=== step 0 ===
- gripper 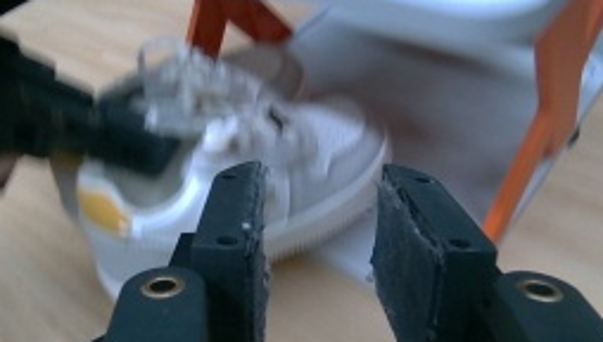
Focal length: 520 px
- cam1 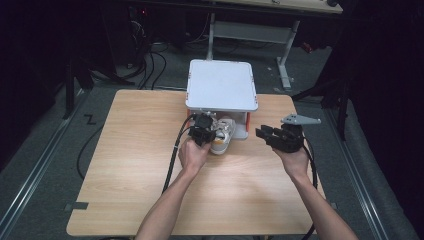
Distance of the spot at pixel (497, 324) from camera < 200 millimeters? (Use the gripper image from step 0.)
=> Yes
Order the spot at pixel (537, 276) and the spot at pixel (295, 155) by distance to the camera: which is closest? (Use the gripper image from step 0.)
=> The spot at pixel (537, 276)
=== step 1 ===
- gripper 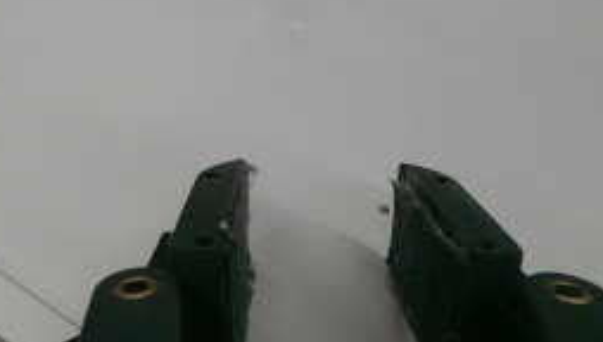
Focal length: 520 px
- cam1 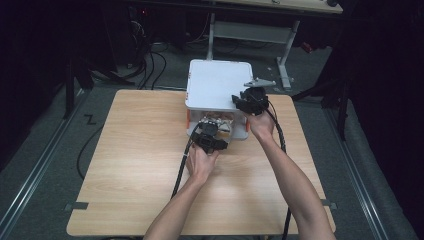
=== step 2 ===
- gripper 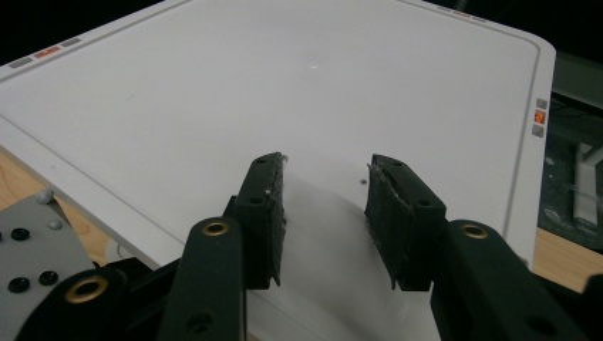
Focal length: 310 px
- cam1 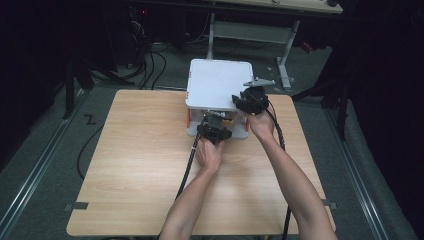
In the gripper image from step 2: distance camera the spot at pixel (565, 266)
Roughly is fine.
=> 291 millimeters
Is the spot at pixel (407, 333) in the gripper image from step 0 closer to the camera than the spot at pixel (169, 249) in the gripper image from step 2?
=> Yes
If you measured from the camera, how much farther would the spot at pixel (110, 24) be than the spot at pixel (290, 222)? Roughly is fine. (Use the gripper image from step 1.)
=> 51 millimeters
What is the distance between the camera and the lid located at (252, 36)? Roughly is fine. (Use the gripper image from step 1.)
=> 193 millimeters
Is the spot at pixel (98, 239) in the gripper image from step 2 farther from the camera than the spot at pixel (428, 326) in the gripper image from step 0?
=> Yes
